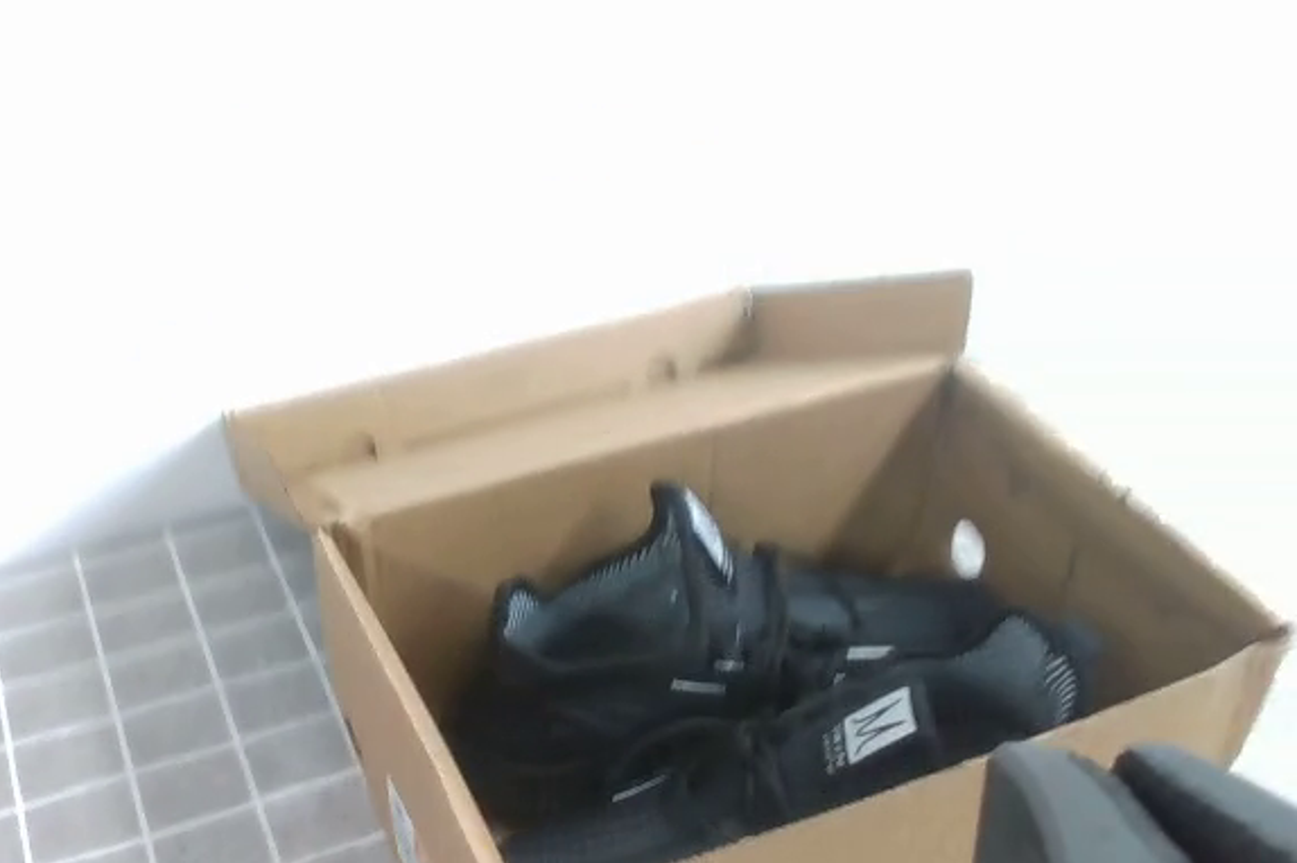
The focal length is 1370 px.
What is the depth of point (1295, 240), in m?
1.01
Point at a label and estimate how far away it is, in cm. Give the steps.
Position in the image: (877, 724)
Endpoints: (845, 741), (912, 708)
Span in pixels = √((912 - 845)² + (741 - 708)²) = 75 px
Physical span ≈ 2.8 cm
Distance = focal length · physical span / span in pixels = 1370 · 2.8 / 75 = 51.1 cm
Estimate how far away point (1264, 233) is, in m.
1.00
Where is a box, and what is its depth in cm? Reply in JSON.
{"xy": [823, 412], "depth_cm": 63.6}
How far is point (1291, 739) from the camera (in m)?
0.66
